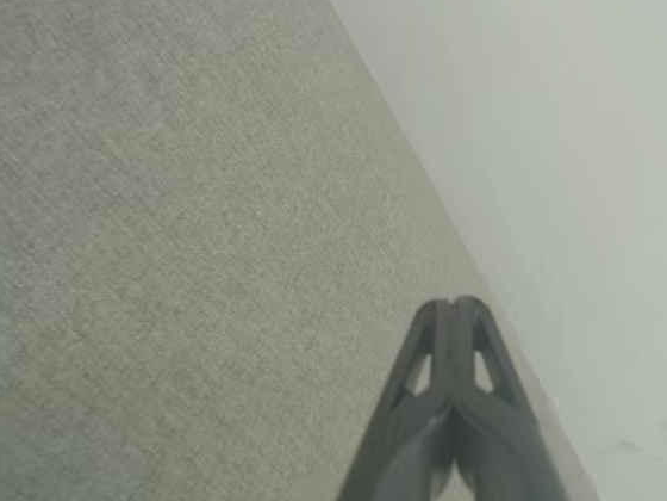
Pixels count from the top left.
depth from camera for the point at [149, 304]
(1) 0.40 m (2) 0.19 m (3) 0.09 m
(2)
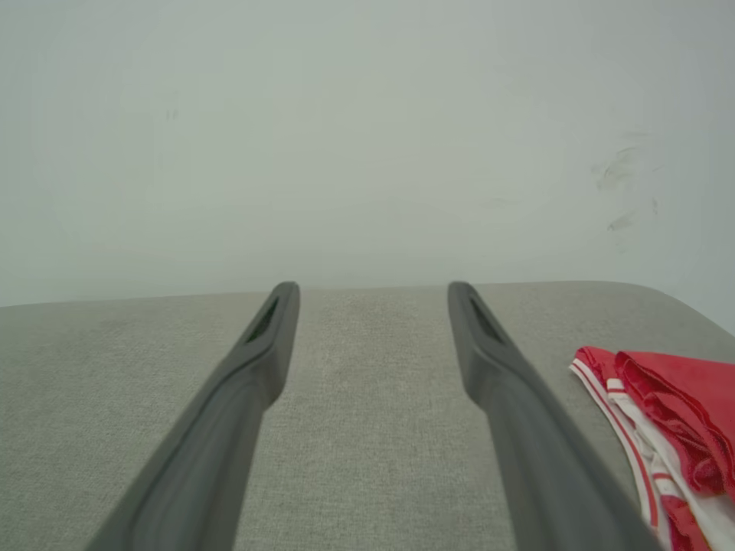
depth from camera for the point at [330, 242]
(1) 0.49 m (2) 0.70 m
(2)
